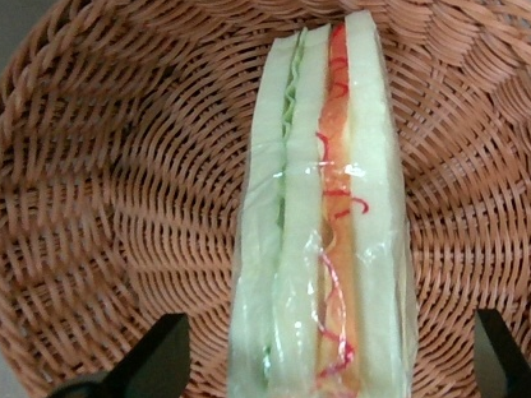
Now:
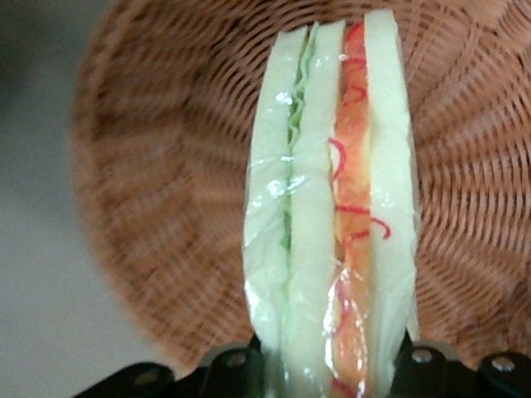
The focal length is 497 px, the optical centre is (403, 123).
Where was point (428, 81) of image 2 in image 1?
hidden
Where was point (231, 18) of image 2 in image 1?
[163, 66]
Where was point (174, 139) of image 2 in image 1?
[100, 208]
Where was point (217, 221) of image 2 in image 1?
[158, 295]
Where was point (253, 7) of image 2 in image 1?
[187, 52]
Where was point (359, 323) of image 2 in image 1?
moved
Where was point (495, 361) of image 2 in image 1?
on the gripper
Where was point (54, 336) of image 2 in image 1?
out of view
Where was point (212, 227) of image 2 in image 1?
[153, 303]
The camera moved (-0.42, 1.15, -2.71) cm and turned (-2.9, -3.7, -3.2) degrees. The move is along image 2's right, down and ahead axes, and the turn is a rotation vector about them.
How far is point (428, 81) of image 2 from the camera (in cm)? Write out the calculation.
Same point in image 1: hidden, so can't triangulate
Depth by eye ≈ 25.6 cm
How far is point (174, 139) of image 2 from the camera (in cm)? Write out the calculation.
Same point in image 1: (100, 208)
Lens distortion: small
With the camera's turn undone = (100, 208) rotated by (2.9, 3.7, 3.2) degrees = (141, 164)
Disparity in x = 141 - 174 = -33 px
Pixels from centre = 141 - 403 = -262 px
Depth = (focal length · move right - pixels from centre · move ahead) / disparity = (497 · (-0.42) - (-262) · (-2.71)) / (-33) = (-208.74 - 710.02) / (-33) = -918.76 / (-33) = 27.8 cm
